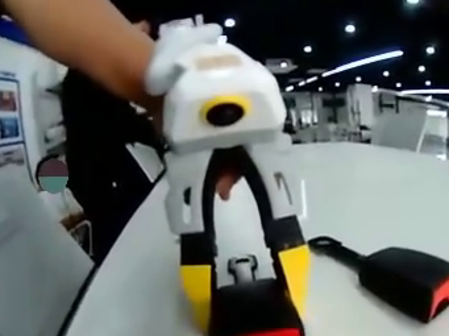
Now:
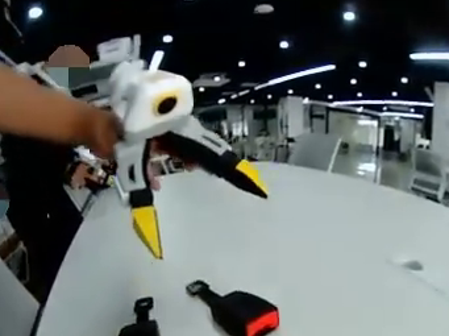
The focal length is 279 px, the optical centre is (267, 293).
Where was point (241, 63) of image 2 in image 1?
[307, 49]
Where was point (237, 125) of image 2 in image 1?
[306, 113]
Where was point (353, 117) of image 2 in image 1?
[422, 107]
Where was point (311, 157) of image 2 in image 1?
[394, 140]
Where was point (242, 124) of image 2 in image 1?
[312, 112]
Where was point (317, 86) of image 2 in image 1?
[386, 73]
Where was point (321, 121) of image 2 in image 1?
[391, 111]
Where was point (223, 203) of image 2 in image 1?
[319, 170]
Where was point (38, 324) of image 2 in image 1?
[90, 284]
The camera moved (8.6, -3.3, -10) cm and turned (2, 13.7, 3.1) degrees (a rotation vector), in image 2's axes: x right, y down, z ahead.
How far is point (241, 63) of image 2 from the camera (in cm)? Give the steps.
In image 1: (307, 49)
Lens distortion: too large to triangulate
Estimated depth ~ 409.7 cm
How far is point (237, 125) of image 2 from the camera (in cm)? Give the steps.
In image 1: (306, 113)
Lens distortion: too large to triangulate
Estimated depth ~ 559.1 cm
